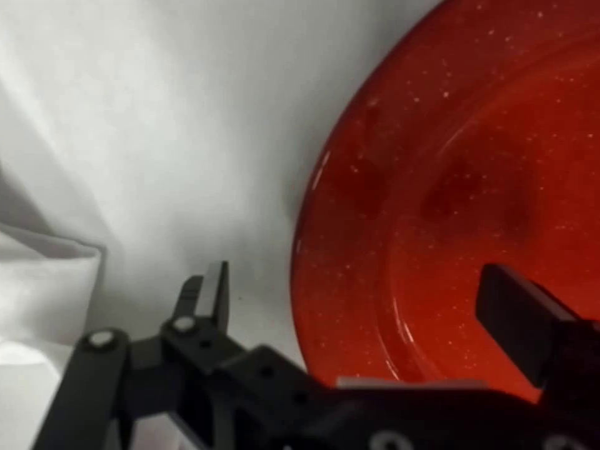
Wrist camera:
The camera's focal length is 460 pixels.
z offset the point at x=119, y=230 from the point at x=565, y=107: 1 in
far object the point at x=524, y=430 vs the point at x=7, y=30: the point at x=7, y=30
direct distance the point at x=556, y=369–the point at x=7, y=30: 8 in
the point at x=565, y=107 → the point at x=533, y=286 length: 3 in
